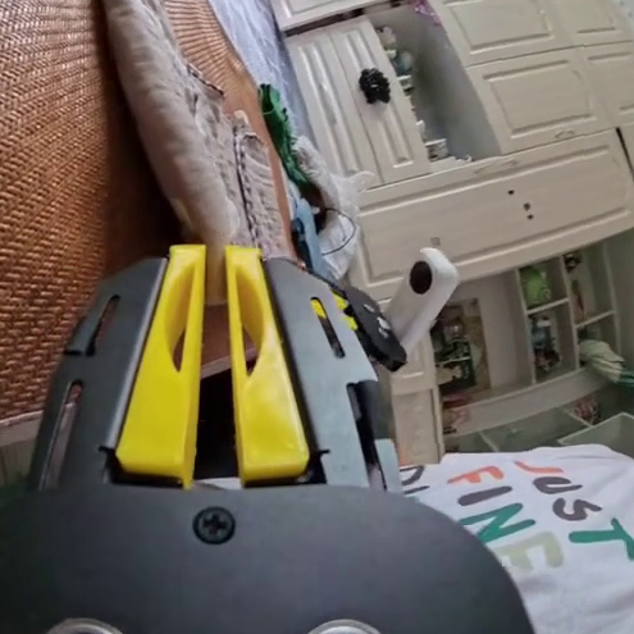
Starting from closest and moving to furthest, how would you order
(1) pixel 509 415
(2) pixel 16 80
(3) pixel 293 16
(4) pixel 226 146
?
(2) pixel 16 80, (4) pixel 226 146, (3) pixel 293 16, (1) pixel 509 415

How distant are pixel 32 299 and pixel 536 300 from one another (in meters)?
3.605

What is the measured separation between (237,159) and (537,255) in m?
2.402

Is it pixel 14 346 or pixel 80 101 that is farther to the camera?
pixel 80 101

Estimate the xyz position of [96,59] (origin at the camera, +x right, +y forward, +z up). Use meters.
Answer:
(-0.186, 0.221, 0.226)

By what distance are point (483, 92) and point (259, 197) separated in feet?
8.129

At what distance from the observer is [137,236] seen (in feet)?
0.923

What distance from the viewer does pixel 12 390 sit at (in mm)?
151

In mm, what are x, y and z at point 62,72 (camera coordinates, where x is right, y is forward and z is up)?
(-183, 179, 180)

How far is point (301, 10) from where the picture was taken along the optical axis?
2301 mm

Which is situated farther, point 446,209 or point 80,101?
point 446,209

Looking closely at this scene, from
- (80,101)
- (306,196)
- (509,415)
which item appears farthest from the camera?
(509,415)

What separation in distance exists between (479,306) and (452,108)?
1.713 m

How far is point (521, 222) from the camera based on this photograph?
2.329 m

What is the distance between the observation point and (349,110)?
2.388 m

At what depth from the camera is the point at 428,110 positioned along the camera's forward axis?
286.3 centimetres

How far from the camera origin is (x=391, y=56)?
2.518m

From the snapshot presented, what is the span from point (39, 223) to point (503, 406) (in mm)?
3508

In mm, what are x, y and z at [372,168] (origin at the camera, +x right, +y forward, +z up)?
(420, 2401, 1008)

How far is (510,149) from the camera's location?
2283mm

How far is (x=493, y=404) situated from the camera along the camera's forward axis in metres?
3.037

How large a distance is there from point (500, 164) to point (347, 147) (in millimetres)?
1115

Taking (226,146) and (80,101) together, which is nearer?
(80,101)
